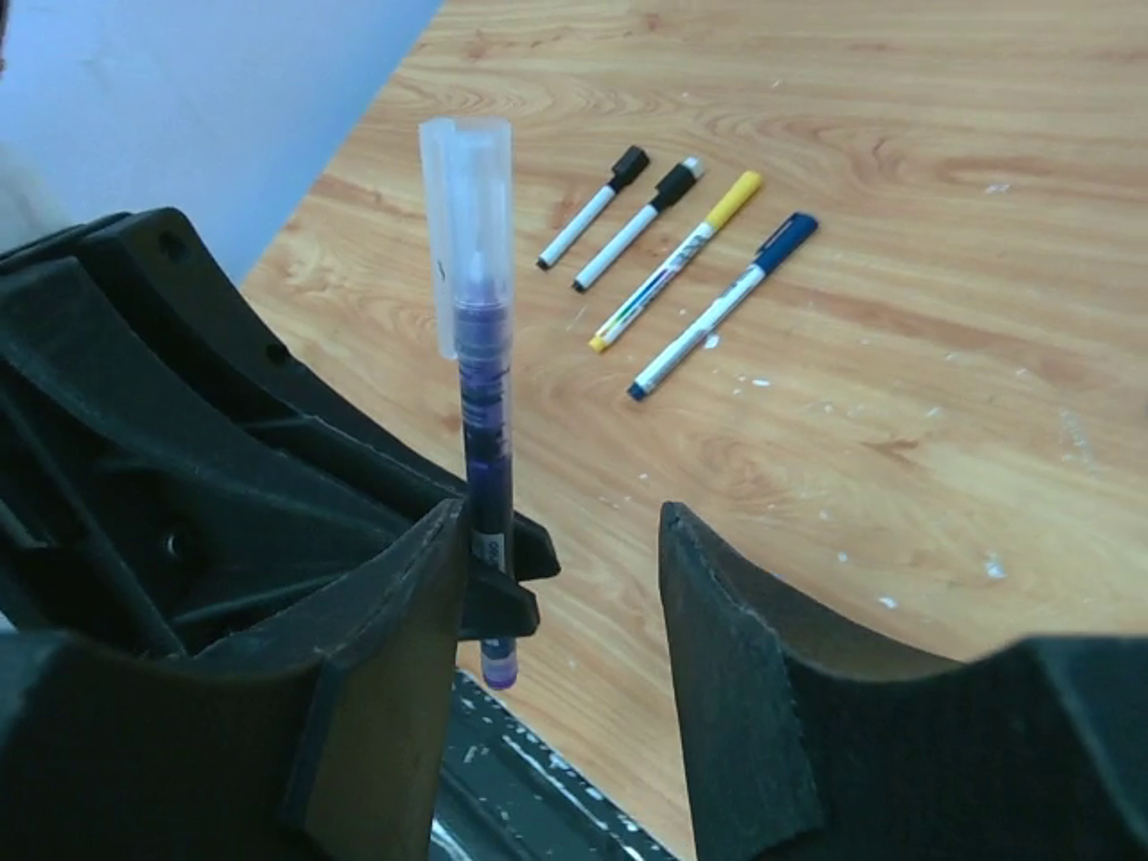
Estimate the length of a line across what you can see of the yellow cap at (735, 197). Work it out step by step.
Actual size ≈ 4.1 cm
Endpoints: (709, 225), (757, 174)
Size in pixels = sqrt((757 - 709)^2 + (225 - 174)^2) = 70 px
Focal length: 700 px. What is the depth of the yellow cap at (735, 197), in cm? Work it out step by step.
Distance = focal length * actual size / size in pixels = 700 * 4.1 / 70 = 41.0 cm
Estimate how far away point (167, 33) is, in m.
0.601
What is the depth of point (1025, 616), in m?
0.269
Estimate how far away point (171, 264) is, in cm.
14.8
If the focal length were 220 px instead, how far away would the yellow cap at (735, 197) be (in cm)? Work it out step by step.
Distance = focal length * actual size / size in pixels = 220 * 4.1 / 70 = 12.9 cm
